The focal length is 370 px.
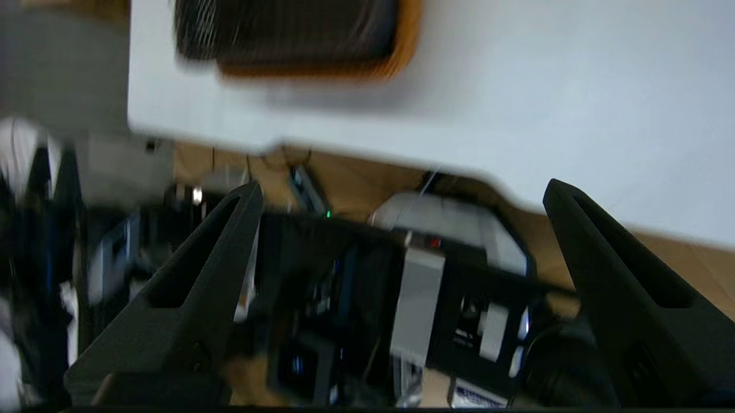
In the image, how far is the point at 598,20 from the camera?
382mm

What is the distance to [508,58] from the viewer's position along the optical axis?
0.427m

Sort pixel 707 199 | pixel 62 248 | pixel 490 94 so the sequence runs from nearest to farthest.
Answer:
pixel 707 199 → pixel 490 94 → pixel 62 248

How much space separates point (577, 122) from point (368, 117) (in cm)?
25.9

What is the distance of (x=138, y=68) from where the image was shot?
0.803m

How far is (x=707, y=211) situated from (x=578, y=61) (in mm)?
191

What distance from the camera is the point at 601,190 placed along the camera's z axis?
38.4 centimetres

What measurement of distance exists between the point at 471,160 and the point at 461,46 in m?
0.142

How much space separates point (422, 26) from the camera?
0.478 m

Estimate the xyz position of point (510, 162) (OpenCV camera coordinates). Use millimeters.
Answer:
(164, -54, 429)

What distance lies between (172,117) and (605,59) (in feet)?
2.407

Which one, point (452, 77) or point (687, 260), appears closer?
point (687, 260)

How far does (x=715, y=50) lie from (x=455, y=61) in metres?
0.244

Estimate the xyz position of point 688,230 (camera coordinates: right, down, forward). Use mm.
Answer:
(304, 21, 350)

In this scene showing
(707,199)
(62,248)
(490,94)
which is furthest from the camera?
(62,248)

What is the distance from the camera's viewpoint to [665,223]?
0.357 meters

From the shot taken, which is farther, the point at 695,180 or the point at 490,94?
the point at 490,94

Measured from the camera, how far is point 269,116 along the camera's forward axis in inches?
24.18

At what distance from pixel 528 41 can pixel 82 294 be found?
27.07 inches

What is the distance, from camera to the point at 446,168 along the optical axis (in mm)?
467

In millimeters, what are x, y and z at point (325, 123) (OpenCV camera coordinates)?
(-64, -128, 558)

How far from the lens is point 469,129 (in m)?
0.451

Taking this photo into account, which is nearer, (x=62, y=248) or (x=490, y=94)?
(x=490, y=94)
